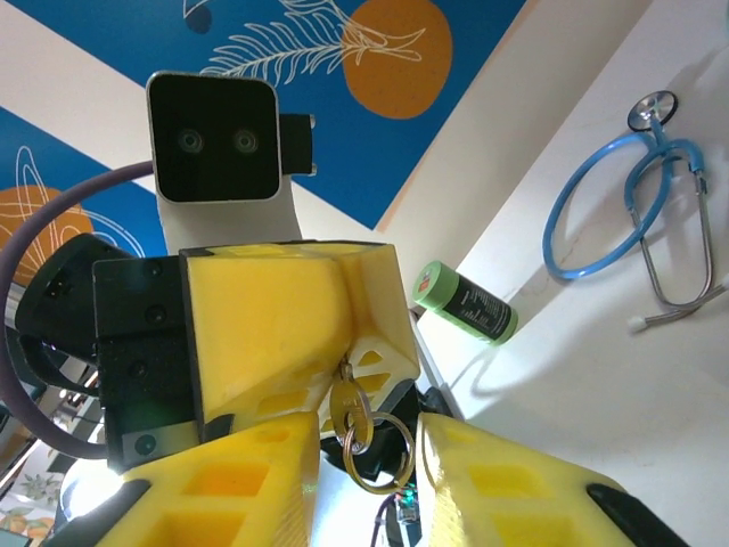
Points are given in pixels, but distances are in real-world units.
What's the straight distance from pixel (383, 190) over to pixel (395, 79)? Around 16 centimeters
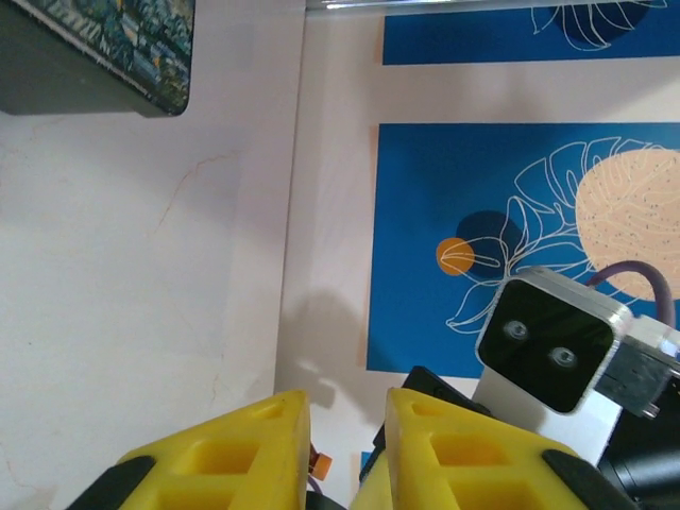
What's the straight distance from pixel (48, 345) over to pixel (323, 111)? Around 62 centimeters
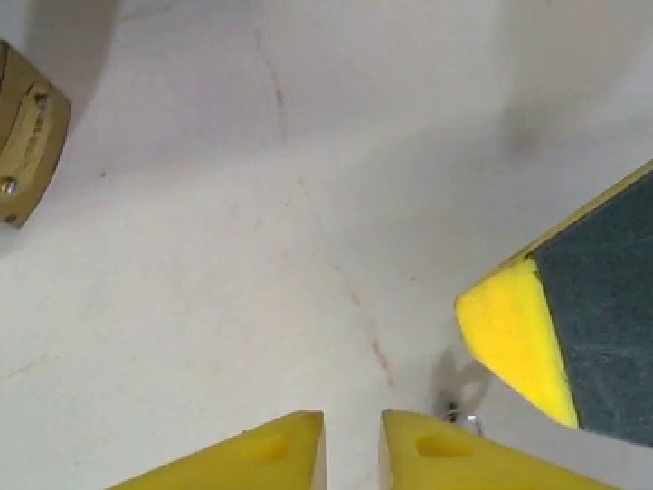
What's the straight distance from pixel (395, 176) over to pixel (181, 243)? Around 7 centimeters
